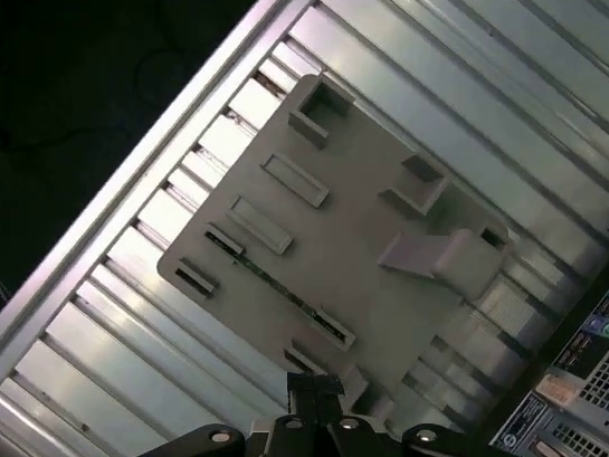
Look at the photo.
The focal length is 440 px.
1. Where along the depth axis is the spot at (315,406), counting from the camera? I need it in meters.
0.133
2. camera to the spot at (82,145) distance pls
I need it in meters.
1.148
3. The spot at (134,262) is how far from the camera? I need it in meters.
0.360
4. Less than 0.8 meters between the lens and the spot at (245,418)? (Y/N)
Y.
